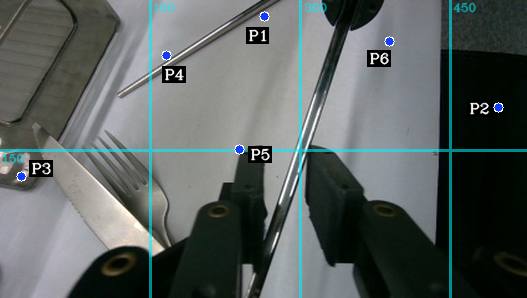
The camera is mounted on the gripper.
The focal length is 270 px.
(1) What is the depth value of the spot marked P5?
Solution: 17.3 centimetres from the camera.
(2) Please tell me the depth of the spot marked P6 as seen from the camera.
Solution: I'd estimate 18.8 centimetres.
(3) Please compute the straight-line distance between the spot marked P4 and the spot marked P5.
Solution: About 9.9 centimetres, straight-line.
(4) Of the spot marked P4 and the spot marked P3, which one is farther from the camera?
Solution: The spot marked P4 is further away.
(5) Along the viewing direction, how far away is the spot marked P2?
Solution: That's 22.5 centimetres.
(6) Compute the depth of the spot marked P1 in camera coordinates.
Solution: The spot marked P1 sits about 20.8 centimetres away.
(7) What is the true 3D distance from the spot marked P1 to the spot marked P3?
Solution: The distance is about 19.7 centimetres.
